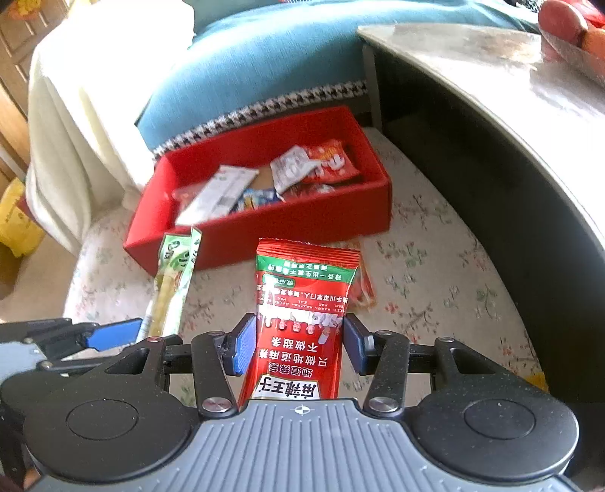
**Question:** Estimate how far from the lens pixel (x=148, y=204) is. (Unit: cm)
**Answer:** Around 31.6 cm.

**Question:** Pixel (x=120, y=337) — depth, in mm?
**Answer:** Somewhere near 182 mm.

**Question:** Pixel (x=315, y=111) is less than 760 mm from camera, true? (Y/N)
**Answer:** Y.

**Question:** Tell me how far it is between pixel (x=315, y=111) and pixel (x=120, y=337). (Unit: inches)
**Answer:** About 13.8 in apart.

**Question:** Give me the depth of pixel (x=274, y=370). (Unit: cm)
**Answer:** The camera is 13.2 cm from pixel (x=274, y=370).

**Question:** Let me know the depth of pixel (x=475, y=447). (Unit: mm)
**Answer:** 38 mm from the camera.

